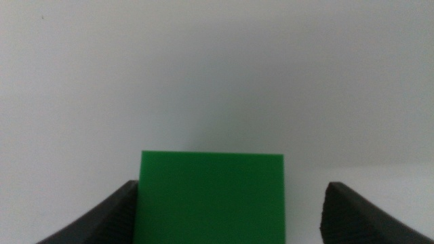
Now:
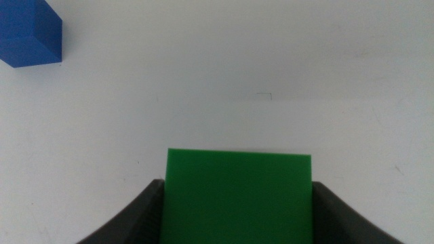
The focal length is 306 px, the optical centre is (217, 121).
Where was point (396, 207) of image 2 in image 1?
out of view
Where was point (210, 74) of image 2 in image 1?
out of view
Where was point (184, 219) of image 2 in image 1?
moved
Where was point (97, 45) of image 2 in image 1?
out of view
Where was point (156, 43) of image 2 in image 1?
out of view
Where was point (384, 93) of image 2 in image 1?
out of view
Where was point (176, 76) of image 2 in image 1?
out of view
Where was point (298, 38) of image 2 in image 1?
out of view
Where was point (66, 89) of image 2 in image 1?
out of view
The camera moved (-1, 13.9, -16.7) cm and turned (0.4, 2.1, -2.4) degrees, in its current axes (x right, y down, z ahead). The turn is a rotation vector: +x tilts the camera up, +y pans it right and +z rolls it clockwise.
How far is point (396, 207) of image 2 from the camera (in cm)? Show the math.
In image 1: out of view, so can't triangulate
Estimated depth ≈ 26.2 cm
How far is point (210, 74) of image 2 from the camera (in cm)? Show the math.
In image 1: out of view, so can't triangulate
Estimated depth ≈ 29.4 cm
